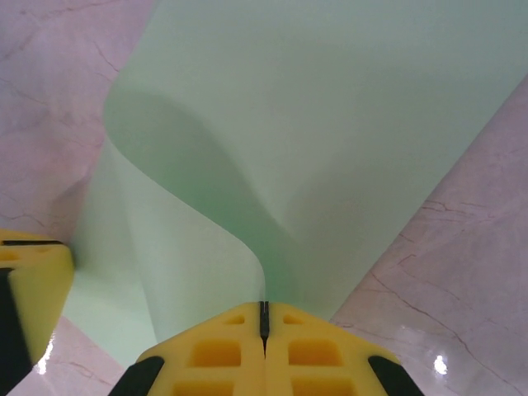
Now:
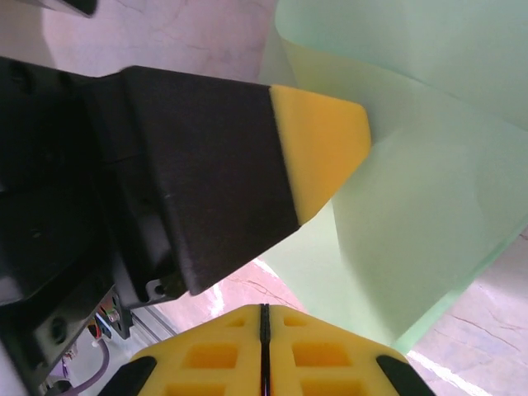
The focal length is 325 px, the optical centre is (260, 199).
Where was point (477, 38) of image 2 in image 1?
[295, 170]
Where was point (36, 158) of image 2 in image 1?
out of view
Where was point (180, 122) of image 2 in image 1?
out of view
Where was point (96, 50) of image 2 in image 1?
out of view
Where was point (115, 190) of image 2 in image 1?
out of view
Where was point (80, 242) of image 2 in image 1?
out of view
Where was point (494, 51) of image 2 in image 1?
[306, 184]
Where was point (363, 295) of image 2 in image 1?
hidden
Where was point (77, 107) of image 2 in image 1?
out of view
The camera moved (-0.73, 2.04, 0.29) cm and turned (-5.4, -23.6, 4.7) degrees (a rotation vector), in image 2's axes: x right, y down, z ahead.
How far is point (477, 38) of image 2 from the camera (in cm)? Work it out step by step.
In image 1: (295, 170)
Lens distortion: small
With the camera's turn undone = (295, 170) rotated by (5.4, 23.6, -4.7) degrees = (443, 122)
Parallax in y = 122 - 38 = 84 px
Pixels from centre = 122 - 199 = -77 px
Depth = (focal length · move down - pixels from centre · move ahead) / parallax = (325 · 2.04 - (-77) · 0.29) / 84 = (663 - (-22.33)) / 84 = 685.33 / 84 = 8.2 cm
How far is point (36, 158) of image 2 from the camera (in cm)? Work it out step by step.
In image 1: out of view, so can't triangulate
Depth ≈ 6.5 cm
